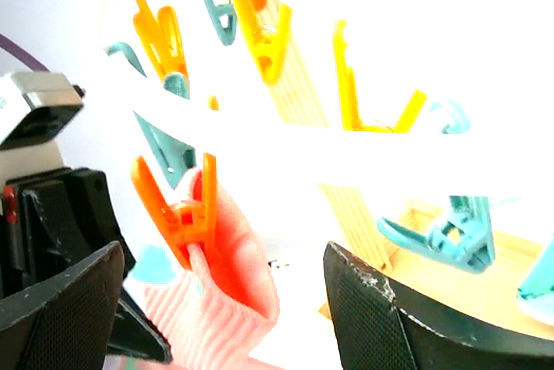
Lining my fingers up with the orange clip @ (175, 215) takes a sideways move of 2 centimeters left.
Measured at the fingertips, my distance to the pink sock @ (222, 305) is 3 centimeters.
